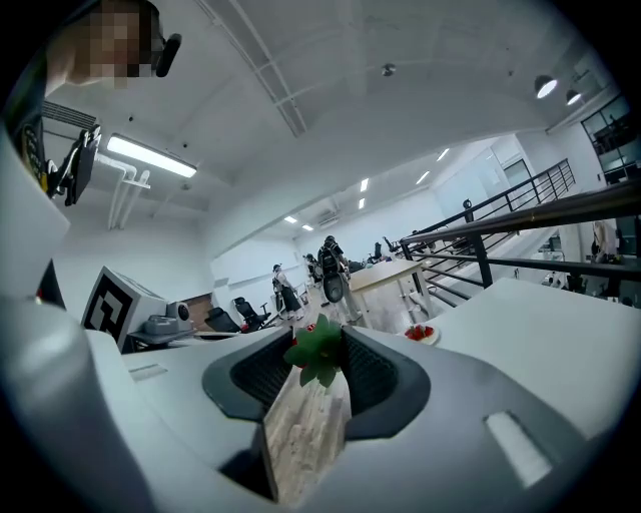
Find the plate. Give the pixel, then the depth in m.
x=432, y=337, 0.4 m
